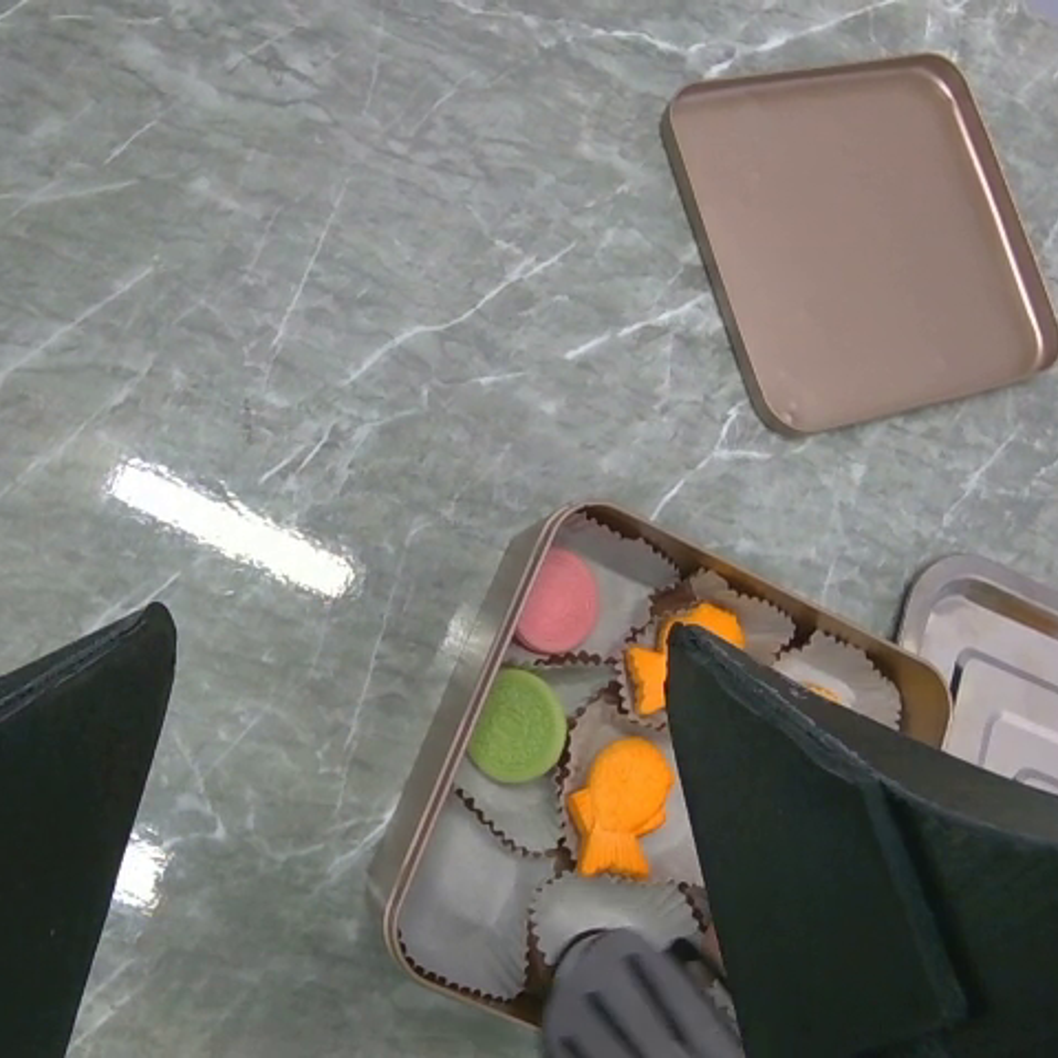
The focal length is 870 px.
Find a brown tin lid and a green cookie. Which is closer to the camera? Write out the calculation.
Brown tin lid: pixel (854, 214), depth ≈ 44.5 cm
Green cookie: pixel (521, 737), depth ≈ 33.6 cm
Depths: 33.6 < 44.5
Closer: green cookie
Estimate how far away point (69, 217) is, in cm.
35.9
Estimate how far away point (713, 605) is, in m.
0.370
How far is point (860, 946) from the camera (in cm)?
7.8
